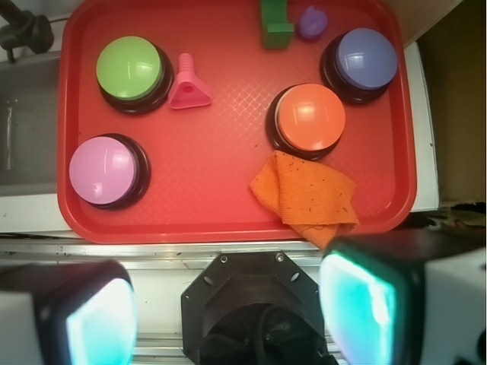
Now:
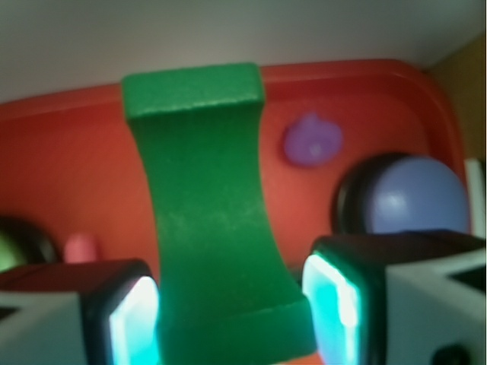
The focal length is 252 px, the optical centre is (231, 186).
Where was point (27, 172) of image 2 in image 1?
[162, 34]
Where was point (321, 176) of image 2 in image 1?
[317, 51]
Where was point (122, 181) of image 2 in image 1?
[212, 43]
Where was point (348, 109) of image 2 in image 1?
[335, 20]
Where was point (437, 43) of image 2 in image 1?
out of view
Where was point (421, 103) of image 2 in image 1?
[376, 20]
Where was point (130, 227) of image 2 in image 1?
[214, 66]
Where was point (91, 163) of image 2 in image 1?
[197, 34]
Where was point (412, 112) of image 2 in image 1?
[371, 26]
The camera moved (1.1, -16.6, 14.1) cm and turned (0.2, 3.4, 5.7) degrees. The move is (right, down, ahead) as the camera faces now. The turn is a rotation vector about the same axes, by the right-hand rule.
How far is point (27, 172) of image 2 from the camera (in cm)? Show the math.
In image 1: (162, 34)
Lens distortion: too large to triangulate
Depth by eye ≈ 15.3 cm
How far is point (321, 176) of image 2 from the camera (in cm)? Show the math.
In image 1: (317, 51)
Lens distortion: small
Corrected for the turn = (317, 51) rotated by (-0.2, -3.4, -5.7) degrees = (287, 47)
Disparity in y = 47 − 176 = -129 px
Pixels from centre = 47 − 186 = -139 px
Depth = (focal length × move down − pixels from centre × move ahead) ÷ disparity = (252 × (-16.6) − (-139) × 14.1) ÷ (-129) = (-4183.2 − (-1959.9)) ÷ (-129) = -2223.3 ÷ (-129) = 17.2 cm
